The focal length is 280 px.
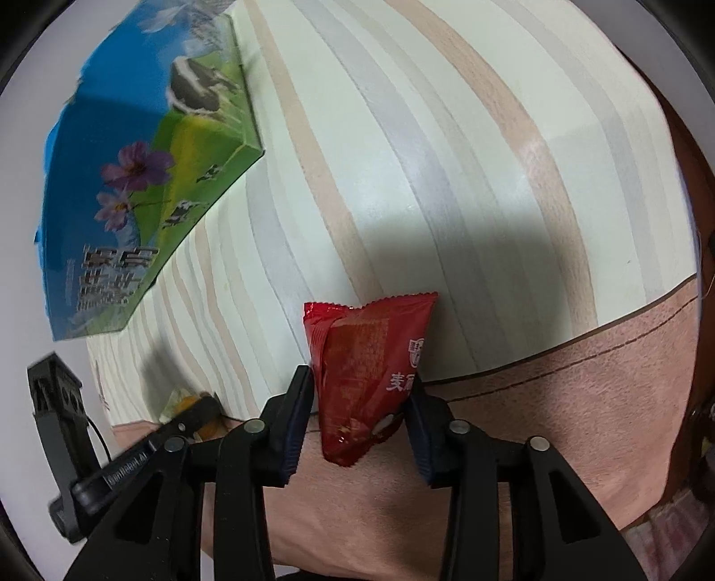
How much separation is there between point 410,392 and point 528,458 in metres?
0.049

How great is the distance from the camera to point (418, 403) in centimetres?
8.8

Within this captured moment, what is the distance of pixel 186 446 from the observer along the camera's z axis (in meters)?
0.062

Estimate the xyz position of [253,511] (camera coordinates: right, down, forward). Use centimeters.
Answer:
(-2.1, 4.4, 4.3)

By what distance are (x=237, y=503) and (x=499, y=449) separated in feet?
0.233

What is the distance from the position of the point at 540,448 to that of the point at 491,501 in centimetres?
2.6

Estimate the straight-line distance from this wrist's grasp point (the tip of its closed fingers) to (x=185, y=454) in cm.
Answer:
8.6

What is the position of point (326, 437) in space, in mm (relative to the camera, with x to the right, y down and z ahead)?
(-10, 48, 91)

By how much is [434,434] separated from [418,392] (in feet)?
0.076

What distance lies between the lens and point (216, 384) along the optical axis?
0.163m

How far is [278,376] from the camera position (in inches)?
5.38

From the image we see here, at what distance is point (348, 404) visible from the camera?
0.294 feet

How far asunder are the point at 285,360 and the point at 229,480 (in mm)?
83

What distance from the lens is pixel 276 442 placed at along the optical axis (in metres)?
0.070

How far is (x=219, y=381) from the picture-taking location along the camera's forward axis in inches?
6.36

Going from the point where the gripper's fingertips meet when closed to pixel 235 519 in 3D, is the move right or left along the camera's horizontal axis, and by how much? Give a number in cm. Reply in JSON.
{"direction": "left", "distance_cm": 2.6}

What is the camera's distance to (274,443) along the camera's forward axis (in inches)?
2.72

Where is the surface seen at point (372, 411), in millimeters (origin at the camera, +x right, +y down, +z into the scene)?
(6, 36, 88)

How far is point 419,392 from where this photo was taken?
95 mm

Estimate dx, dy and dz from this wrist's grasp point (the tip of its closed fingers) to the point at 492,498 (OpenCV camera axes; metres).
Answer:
(0.030, 0.007, -0.085)
